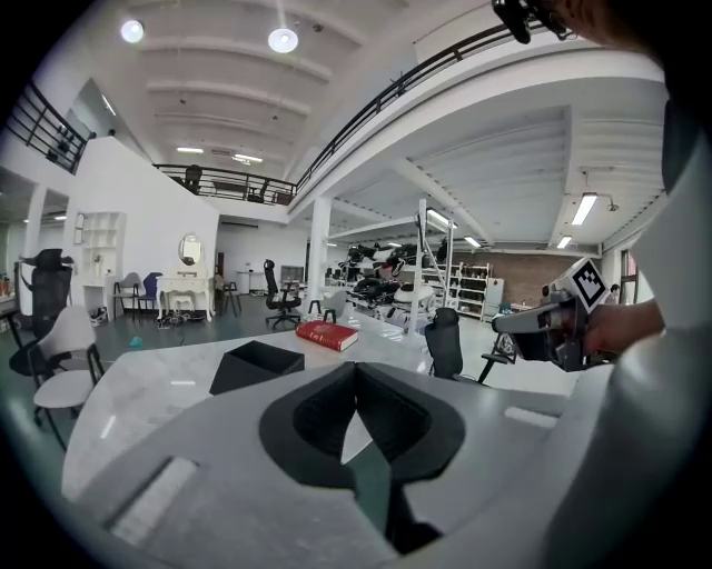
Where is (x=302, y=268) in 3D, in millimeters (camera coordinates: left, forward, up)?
(1874, 5812, 415)

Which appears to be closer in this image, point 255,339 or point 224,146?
point 255,339

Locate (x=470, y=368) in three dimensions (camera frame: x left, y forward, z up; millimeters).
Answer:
(-1859, 2208, -1431)

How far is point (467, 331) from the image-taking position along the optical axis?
3.906 m

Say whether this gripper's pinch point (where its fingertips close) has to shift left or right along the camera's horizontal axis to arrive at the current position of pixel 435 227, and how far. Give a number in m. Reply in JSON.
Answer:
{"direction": "right", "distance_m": 0.774}

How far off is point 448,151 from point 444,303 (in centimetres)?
188.3

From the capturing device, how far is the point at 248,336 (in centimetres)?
222.2

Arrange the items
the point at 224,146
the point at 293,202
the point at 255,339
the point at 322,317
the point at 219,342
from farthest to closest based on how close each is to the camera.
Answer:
1. the point at 224,146
2. the point at 293,202
3. the point at 322,317
4. the point at 255,339
5. the point at 219,342

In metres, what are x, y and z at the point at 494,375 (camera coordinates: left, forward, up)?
(-2.188, 1.962, -1.494)

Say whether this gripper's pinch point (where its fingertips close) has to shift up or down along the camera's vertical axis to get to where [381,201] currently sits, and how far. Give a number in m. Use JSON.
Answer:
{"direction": "up", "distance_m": 1.809}

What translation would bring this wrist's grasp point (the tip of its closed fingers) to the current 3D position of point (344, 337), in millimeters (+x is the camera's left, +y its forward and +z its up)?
(55, 632, -209)

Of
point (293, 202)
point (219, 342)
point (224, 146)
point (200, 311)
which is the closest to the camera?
point (219, 342)

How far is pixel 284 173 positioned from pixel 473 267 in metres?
8.713

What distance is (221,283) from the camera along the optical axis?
9.316 ft

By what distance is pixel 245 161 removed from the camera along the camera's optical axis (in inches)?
225.95

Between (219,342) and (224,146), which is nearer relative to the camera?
(219,342)

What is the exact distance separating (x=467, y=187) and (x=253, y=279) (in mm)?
6082

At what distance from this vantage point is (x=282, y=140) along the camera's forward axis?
17.441 feet

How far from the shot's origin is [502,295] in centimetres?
435.3

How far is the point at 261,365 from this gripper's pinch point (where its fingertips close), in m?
0.586

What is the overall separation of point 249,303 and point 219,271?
4.346 ft

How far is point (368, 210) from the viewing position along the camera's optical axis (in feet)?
13.332

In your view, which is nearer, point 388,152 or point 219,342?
point 219,342

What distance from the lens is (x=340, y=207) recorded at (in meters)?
3.598

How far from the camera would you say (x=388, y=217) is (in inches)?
176.85

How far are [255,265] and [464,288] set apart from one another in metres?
7.066

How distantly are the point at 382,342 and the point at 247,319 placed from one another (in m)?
3.034
